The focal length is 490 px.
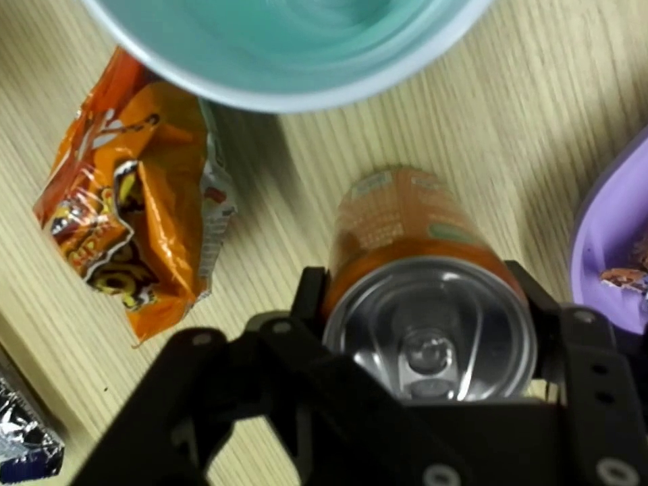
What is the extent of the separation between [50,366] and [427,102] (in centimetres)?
24.6

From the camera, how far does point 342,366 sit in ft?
0.31

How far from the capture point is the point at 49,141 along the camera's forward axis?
0.751 ft

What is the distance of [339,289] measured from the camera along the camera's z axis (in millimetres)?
134

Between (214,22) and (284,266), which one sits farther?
(284,266)

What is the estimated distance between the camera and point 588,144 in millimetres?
205

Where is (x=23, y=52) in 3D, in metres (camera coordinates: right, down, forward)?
(-0.132, -0.084, 0.215)

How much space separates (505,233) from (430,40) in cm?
15.1

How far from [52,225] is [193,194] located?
2.15 inches

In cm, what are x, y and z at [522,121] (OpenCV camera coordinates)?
(8.2, -5.0, 20.4)

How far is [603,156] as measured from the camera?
8.09 inches

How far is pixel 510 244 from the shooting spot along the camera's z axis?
0.22m

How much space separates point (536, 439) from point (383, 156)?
0.489 feet

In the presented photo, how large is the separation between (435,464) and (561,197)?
0.576 ft

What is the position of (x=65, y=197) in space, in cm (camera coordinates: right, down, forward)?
(-9.3, -1.6, 17.5)

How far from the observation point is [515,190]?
0.21m

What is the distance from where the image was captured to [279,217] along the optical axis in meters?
0.23

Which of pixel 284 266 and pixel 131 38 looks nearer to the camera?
pixel 131 38

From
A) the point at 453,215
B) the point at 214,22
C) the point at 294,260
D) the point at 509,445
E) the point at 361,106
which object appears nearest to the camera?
the point at 509,445

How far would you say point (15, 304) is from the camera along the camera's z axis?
26.4 cm

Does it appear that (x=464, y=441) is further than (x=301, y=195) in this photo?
No

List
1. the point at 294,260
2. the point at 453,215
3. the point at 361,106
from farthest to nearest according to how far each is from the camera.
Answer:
the point at 294,260, the point at 361,106, the point at 453,215

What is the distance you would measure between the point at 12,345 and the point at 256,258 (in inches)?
6.07
